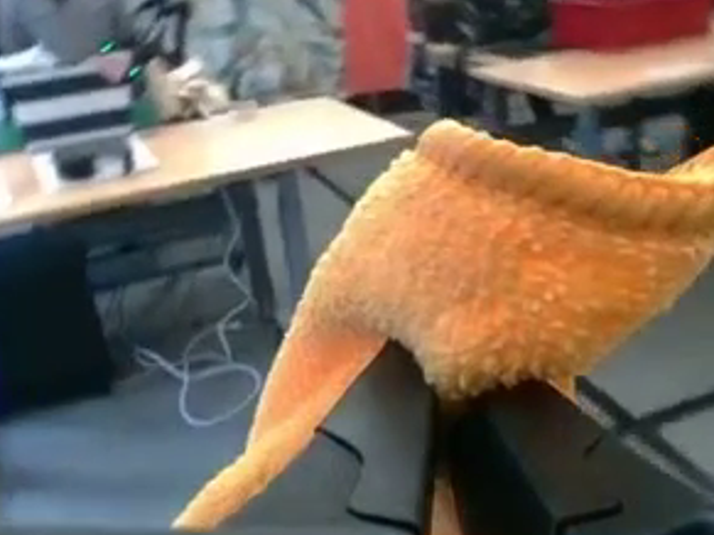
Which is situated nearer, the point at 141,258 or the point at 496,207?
the point at 496,207

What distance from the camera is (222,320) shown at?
3.168 metres

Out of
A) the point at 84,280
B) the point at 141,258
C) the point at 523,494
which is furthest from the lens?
the point at 141,258

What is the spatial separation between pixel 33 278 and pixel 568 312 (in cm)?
275.1

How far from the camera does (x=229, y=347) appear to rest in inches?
116.34

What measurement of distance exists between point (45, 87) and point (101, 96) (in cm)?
17.3

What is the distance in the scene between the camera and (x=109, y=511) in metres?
2.211

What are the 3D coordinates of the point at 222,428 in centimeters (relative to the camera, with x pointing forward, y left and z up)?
(250.8, 42.0, -50.0)

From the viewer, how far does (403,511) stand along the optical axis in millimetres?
61

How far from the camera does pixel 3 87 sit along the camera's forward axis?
2.482m

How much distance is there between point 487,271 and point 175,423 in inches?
102.35

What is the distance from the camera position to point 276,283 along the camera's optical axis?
3.263 m

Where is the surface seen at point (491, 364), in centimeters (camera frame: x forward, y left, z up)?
(8.5, -1.4, -1.0)

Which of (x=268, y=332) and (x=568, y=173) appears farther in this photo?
(x=268, y=332)

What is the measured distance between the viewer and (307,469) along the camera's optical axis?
6.7cm

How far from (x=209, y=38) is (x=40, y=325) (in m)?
2.239

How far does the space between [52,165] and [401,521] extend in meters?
2.477

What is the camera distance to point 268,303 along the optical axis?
307.5 centimetres

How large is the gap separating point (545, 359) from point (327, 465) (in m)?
0.028

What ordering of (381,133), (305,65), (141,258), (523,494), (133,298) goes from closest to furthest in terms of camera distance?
(523,494)
(381,133)
(141,258)
(133,298)
(305,65)

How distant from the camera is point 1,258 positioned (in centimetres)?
258.1

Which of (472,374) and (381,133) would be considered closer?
(472,374)

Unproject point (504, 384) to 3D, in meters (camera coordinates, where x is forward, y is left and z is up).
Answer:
(0.085, -0.016, -0.012)
